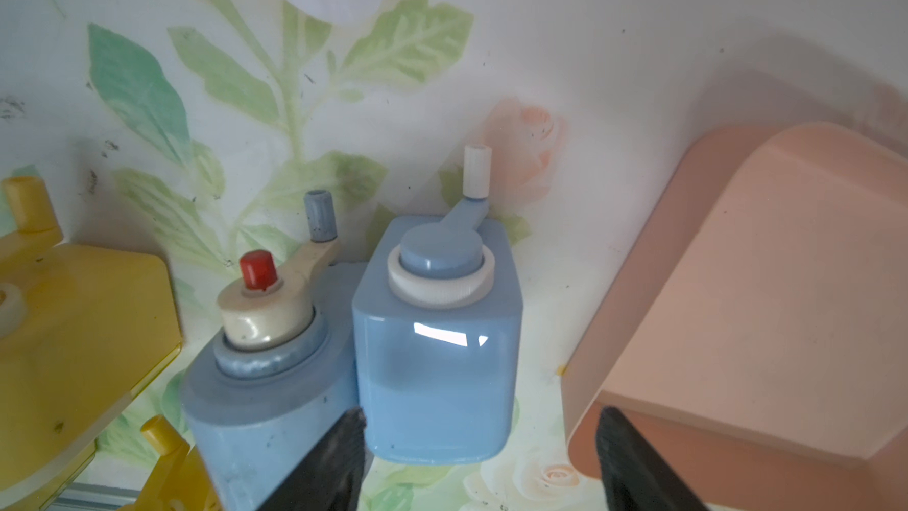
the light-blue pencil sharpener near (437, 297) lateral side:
left
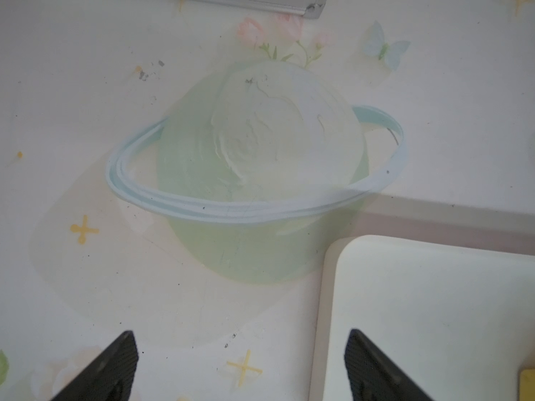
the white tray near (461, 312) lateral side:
right
